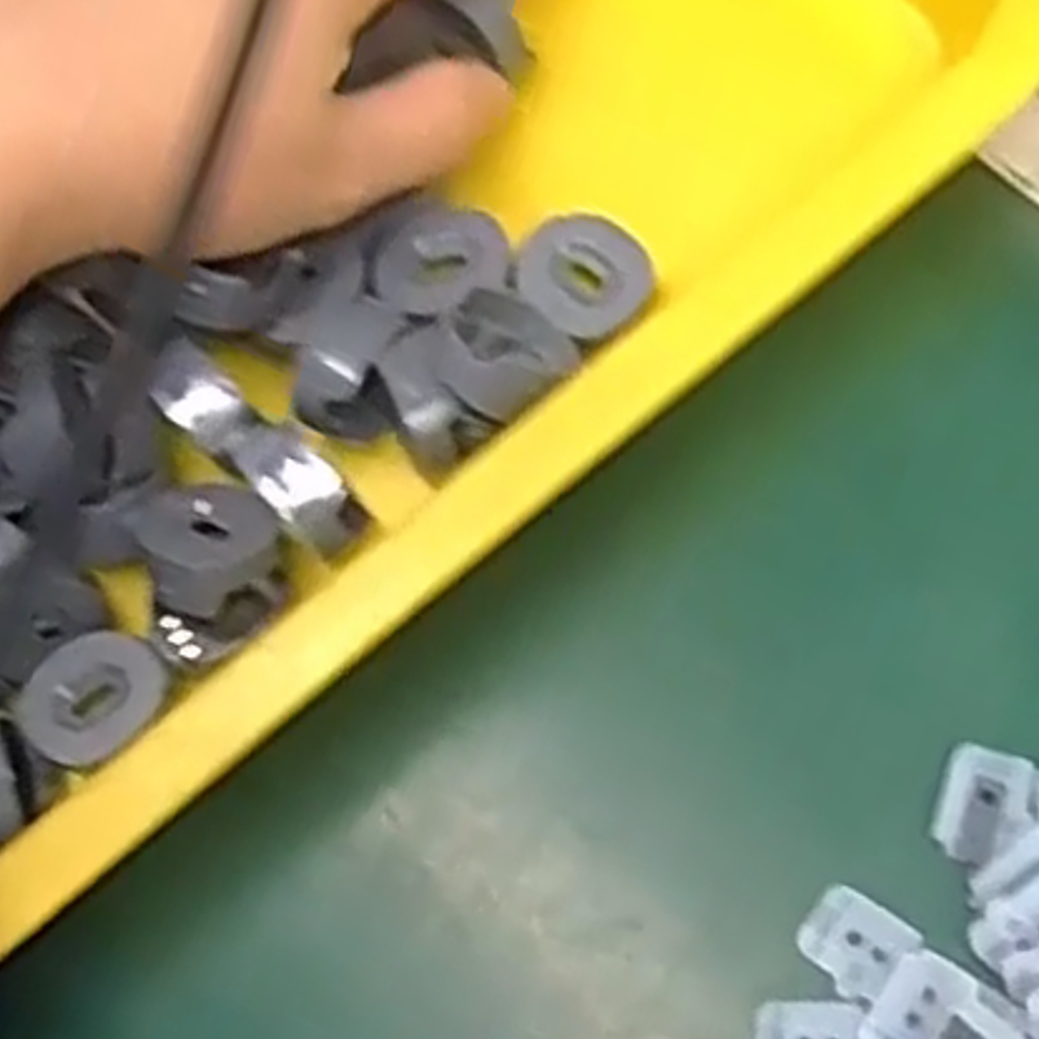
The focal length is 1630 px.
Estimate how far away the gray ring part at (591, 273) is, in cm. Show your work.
Edge pixels: (533, 230), (634, 321)
Real span ≈ 2.8 cm
Apparent span = √((634 - 533)² + (321 - 230)²) = 136 px
Depth = focal length · real span / apparent span = 1630 · 2.8 / 136 = 33.6 cm
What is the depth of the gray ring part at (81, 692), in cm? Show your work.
Edge pixels: (32, 754), (147, 640)
Real span ≈ 3.2 cm
Apparent span = √((147 - 32)² + (754 - 640)²) = 162 px
Depth = focal length · real span / apparent span = 1630 · 3.2 / 162 = 32.2 cm
